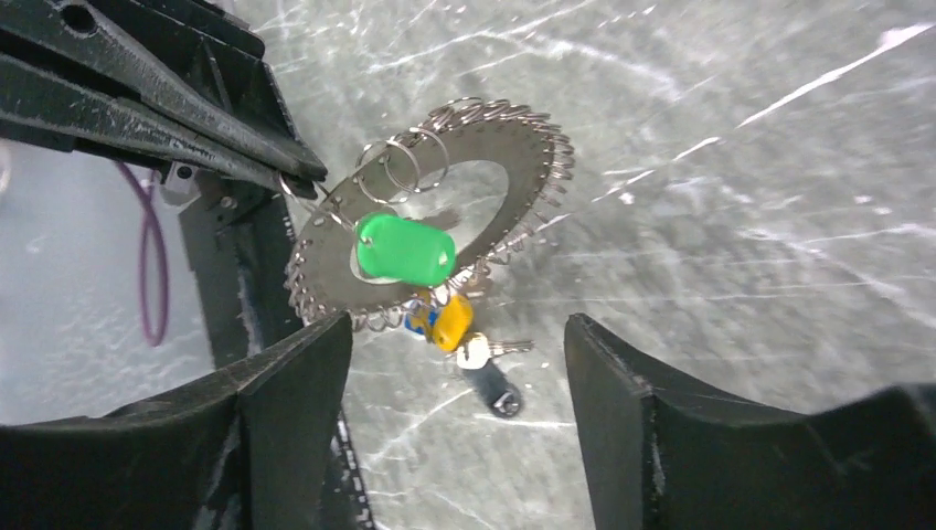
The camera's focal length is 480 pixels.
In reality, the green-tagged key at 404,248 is 2 cm wide.
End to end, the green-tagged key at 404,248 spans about 4 cm.
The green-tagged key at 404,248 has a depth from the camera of 16 cm.
